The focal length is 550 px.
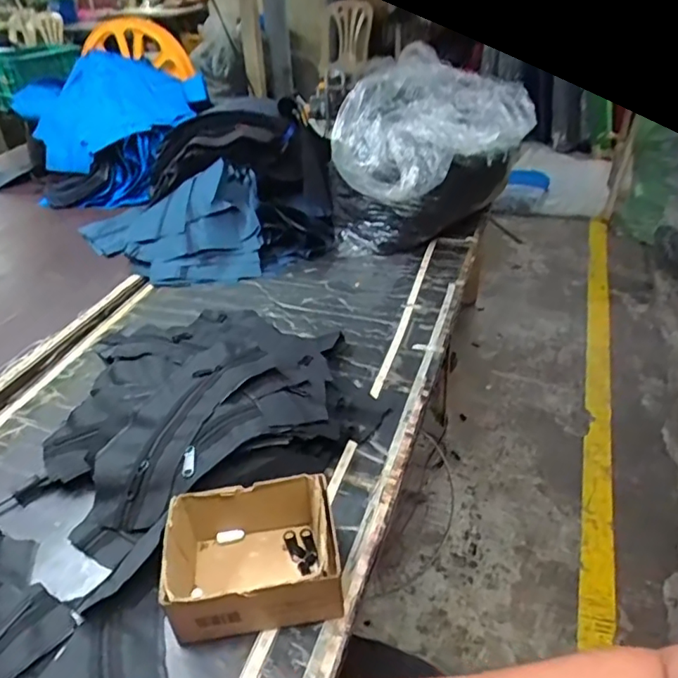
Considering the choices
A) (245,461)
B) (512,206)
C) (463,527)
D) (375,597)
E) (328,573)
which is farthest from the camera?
(512,206)

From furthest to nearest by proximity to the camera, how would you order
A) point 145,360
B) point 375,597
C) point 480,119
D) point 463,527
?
point 463,527
point 375,597
point 480,119
point 145,360

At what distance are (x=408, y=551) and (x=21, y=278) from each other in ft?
3.604

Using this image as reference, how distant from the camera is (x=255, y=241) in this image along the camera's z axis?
1089 millimetres

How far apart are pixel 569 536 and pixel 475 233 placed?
0.822 metres

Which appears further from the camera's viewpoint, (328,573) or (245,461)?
(245,461)

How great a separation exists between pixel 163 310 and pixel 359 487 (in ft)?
1.763

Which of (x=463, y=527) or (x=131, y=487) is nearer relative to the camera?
(x=131, y=487)

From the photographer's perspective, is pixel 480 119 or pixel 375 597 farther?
pixel 375 597

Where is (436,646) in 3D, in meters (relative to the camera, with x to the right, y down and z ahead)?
(0.210, 0.664, 1.181)

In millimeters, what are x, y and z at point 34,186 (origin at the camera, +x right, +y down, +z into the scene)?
(-790, -395, 1421)

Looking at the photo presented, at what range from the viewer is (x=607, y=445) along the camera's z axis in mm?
1564

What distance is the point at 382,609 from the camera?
4.123 feet

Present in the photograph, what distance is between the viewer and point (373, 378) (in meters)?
0.829

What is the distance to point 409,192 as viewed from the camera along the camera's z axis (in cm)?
98.7

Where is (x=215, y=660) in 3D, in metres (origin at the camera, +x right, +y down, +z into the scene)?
(-0.116, 0.302, 0.513)

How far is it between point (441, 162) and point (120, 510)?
0.763 meters

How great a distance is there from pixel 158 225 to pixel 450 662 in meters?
1.105

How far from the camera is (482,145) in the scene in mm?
953

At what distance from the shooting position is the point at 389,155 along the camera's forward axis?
1.014m

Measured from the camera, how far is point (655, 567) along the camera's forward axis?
1325mm

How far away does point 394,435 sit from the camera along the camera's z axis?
0.731 meters

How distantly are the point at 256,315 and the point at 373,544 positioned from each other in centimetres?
48.2
